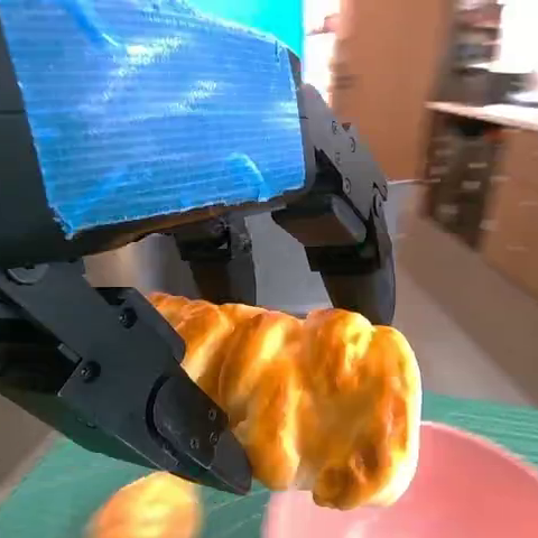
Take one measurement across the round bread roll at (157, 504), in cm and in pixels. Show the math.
Real size ≈ 6.7 cm
Edges: (104, 504), (198, 504)
Size in pixels = 198 - 104 = 94 px
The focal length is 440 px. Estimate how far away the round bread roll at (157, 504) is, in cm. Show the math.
Depth = focal length × real size / size in pixels = 440 × 6.7 / 94 = 31.4 cm
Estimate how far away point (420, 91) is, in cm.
331.1
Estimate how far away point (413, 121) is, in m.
3.392
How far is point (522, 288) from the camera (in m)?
2.531
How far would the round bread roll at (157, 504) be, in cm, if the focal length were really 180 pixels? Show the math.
Depth = focal length × real size / size in pixels = 180 × 6.7 / 94 = 12.8 cm
